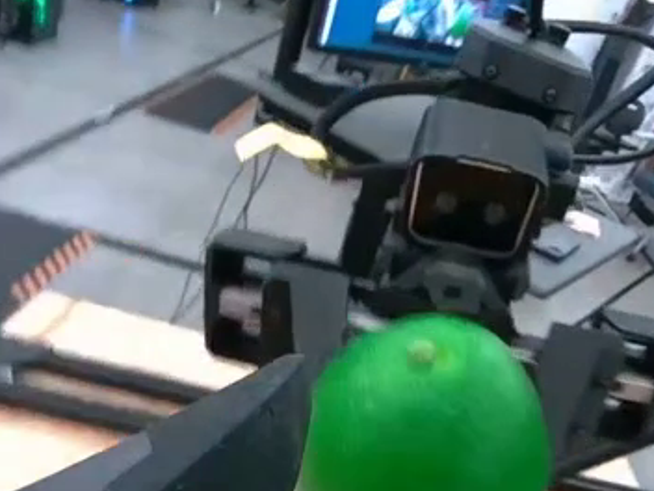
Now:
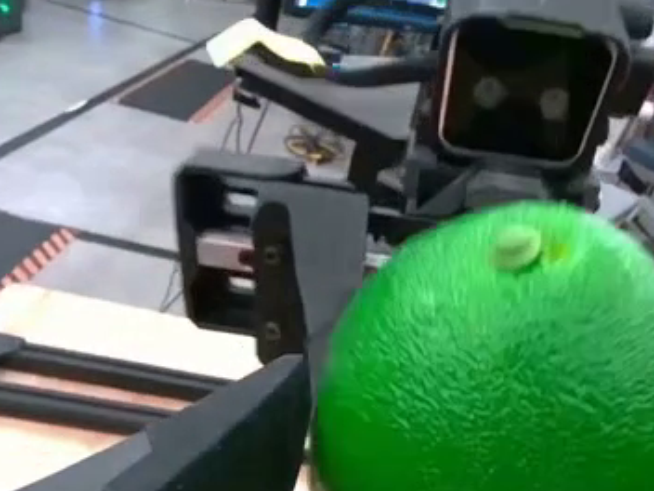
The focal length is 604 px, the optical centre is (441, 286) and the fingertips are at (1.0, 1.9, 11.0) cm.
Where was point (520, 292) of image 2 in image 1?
[421, 381]
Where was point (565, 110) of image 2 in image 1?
[503, 219]
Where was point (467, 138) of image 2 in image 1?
[430, 231]
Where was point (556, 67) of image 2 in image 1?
[496, 188]
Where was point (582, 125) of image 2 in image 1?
[515, 230]
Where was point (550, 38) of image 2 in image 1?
[490, 171]
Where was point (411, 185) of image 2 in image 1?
[386, 263]
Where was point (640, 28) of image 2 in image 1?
[560, 163]
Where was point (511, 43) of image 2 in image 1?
[462, 171]
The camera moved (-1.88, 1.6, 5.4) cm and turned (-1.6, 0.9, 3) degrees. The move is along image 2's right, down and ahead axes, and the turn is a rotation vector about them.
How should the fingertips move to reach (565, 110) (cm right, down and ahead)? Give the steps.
Same point in image 1: (503, 219)
Lens distortion: small
Corrected for the turn = (503, 219) rotated by (1.6, -0.9, -3) degrees = (490, 199)
Disparity in y = 199 - 110 = 89 px
Pixels from centre = 199 - 286 = -87 px
Depth = (focal length * move down - pixels from centre * move ahead) / disparity = (604 * 1.6 - (-87) * 5.4) / 89 = (966.4 - (-469.8)) / 89 = 1436.2 / 89 = 16.1 cm
Right of the camera = (x - centre x) * depth / focal length = (565 - 441) * 16.1 / 604 = 3.3 cm
Down from the camera = (y - centre y) * depth / focal length = (110 - 286) * 16.1 / 604 = -4.7 cm
Offset = (right, down, depth) - fingertips = (3.3, -4.7, 16.1) - (1.0, 1.9, 11.0) = (2.3, -6.6, 5.1) cm
Between the fingers? no
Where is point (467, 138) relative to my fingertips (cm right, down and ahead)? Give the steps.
Same point in image 1: (430, 231)
Lens distortion: small
Corrected for the turn = (430, 231) rotated by (1.6, -0.9, -3) degrees = (417, 215)
Disparity in y = 215 - 138 = 77 px
Pixels from centre = 215 - 286 = -71 px
Depth = (focal length * move down - pixels from centre * move ahead) / disparity = (604 * 1.6 - (-71) * 5.4) / 77 = (966.4 - (-383.4)) / 77 = 1349.8 / 77 = 17.5 cm
Right of the camera = (x - centre x) * depth / focal length = (467 - 441) * 17.5 / 604 = 0.8 cm
Down from the camera = (y - centre y) * depth / focal length = (138 - 286) * 17.5 / 604 = -4.3 cm
Offset = (right, down, depth) - fingertips = (0.8, -4.3, 17.5) - (1.0, 1.9, 11.0) = (-0.2, -6.2, 6.5) cm
Between the fingers? no
